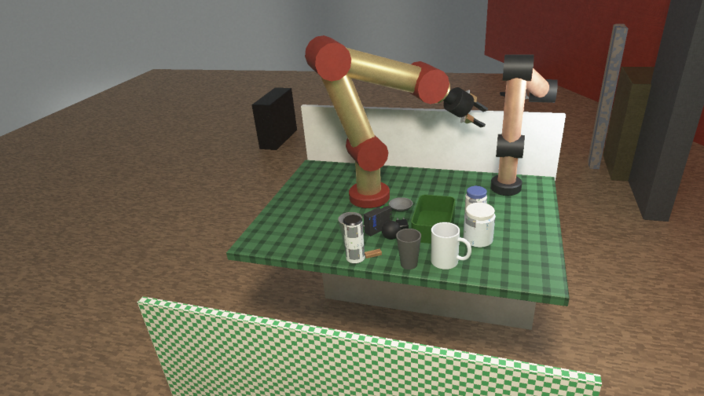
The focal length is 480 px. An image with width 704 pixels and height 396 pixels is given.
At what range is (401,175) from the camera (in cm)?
179.7

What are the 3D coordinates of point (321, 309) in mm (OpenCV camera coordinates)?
(-146, 537, 2340)

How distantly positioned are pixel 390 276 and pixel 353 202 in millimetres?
387

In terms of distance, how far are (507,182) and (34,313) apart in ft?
7.801

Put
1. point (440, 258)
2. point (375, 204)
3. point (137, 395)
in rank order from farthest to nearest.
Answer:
point (137, 395), point (375, 204), point (440, 258)

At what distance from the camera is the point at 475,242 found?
1.368 m

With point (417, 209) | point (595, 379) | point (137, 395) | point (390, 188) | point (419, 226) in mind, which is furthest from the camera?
point (137, 395)

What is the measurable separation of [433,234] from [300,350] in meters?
0.469

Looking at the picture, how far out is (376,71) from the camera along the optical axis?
1.415 meters

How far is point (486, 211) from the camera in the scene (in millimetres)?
1345

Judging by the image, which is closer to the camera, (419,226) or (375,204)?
(419,226)

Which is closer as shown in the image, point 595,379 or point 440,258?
point 595,379

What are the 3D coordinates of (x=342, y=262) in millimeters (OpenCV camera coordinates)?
(-25, 182, 1362)

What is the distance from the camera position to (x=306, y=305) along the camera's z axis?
2372 mm

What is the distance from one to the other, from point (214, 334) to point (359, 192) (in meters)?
0.713

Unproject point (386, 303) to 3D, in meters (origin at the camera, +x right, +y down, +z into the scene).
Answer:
(0.163, 0.503, 2.307)

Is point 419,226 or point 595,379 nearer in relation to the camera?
point 595,379

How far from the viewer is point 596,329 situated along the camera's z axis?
6.921 feet

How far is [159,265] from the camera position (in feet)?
8.983

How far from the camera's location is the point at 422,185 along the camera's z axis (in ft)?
5.636

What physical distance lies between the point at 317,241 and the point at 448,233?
39.4cm

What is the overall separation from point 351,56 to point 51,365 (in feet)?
6.282

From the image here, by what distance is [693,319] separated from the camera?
2.122 m
